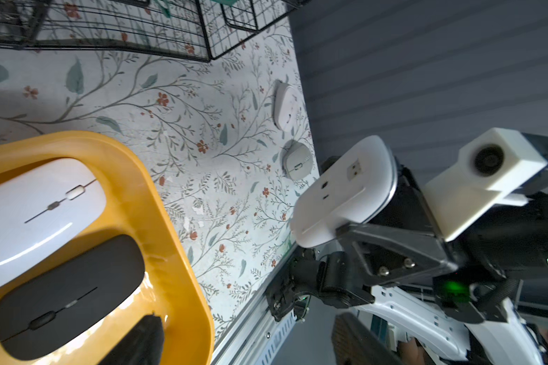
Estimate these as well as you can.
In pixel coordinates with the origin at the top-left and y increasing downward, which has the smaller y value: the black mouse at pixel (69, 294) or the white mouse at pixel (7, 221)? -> the white mouse
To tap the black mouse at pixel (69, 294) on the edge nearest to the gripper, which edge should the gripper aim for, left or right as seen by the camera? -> right
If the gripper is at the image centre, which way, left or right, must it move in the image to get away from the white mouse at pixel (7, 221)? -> right
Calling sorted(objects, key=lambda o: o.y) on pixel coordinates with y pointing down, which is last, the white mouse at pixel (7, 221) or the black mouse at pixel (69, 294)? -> the black mouse
